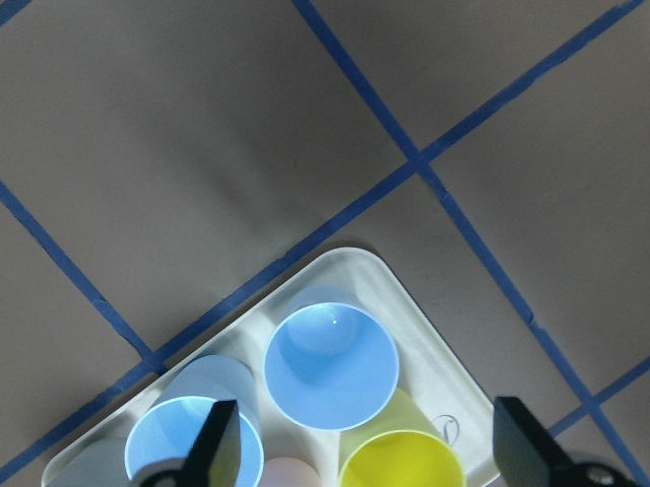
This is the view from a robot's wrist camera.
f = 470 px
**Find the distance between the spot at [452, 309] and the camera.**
13.9 inches

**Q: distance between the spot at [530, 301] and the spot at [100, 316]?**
12.4 inches

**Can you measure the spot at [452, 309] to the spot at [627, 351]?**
5.8 inches

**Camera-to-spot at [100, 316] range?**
13.1 inches

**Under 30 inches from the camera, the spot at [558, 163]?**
yes

